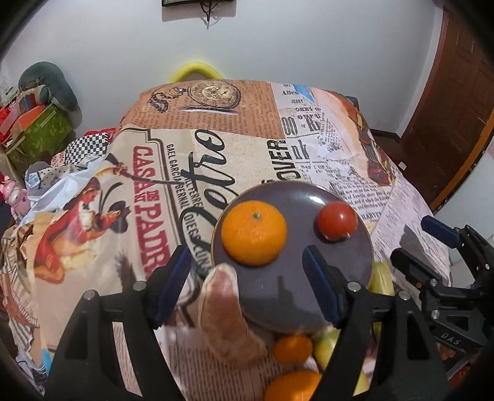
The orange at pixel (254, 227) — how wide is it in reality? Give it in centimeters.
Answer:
6.5 centimeters
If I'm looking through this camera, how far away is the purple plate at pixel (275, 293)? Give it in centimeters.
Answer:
18.1 centimeters
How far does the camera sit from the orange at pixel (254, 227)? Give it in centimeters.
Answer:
17.4 centimeters
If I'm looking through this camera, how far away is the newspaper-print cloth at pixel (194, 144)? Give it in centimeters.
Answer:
33.0 centimeters
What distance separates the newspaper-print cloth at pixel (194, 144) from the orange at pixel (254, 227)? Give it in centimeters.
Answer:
22.7 centimeters
